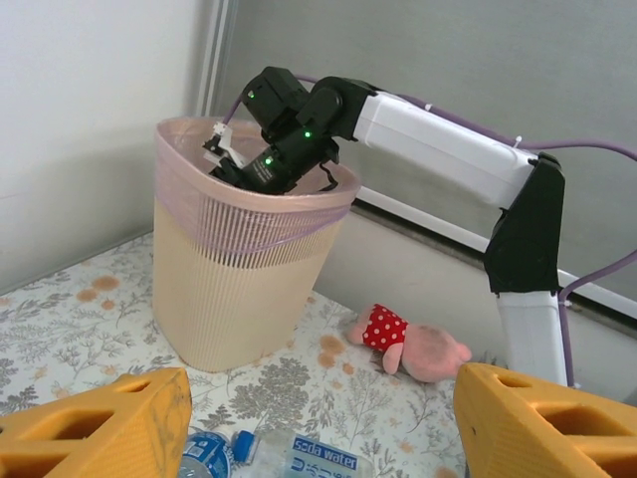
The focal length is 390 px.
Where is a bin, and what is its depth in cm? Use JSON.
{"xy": [240, 254], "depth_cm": 46.1}
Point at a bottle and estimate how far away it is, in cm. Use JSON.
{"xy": [282, 453], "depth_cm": 44.1}
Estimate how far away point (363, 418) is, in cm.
57.4
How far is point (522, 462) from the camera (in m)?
0.065
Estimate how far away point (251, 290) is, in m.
0.499
